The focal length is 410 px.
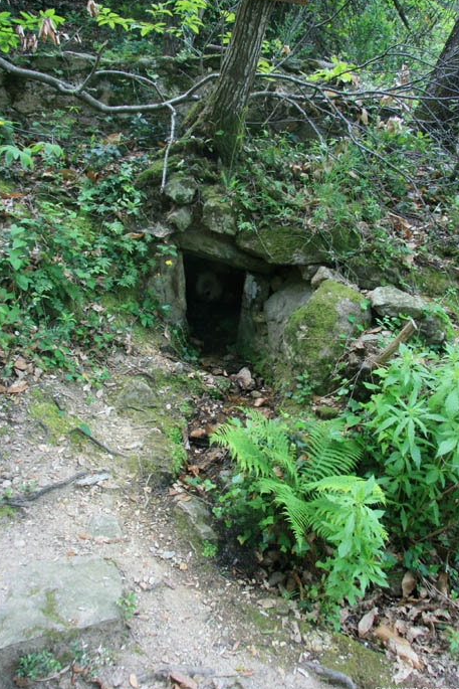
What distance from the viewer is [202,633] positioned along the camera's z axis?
2.48 m

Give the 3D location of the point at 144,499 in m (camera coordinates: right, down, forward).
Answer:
(-0.68, 1.24, 3.25)

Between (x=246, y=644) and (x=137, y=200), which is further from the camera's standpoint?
(x=137, y=200)

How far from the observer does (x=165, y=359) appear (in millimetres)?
4766

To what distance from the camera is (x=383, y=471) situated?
304cm

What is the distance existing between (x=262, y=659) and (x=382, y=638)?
2.71 feet

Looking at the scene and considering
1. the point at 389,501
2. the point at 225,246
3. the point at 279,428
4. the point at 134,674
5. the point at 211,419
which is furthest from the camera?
the point at 225,246

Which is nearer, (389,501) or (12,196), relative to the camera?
(389,501)

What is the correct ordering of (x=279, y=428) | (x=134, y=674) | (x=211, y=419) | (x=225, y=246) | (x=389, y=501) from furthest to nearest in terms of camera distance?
(x=225, y=246)
(x=211, y=419)
(x=279, y=428)
(x=389, y=501)
(x=134, y=674)

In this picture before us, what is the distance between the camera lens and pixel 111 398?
3972 millimetres

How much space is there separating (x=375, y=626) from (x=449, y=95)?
7.56 meters

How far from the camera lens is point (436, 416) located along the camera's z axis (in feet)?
7.98

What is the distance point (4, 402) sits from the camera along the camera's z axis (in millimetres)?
3297

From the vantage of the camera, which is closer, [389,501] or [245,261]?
[389,501]

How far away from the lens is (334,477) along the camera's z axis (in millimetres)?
2523

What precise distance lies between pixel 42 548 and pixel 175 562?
2.91 feet

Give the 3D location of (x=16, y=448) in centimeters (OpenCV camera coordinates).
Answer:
(-164, 80, 312)

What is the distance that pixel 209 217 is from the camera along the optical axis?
16.8 ft

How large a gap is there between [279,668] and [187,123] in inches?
238

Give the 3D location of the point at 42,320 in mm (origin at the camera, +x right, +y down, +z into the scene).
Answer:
(-1790, -232, 3883)

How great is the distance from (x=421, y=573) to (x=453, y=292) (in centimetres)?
332

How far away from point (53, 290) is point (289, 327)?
8.26 feet

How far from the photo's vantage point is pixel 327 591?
2.47m
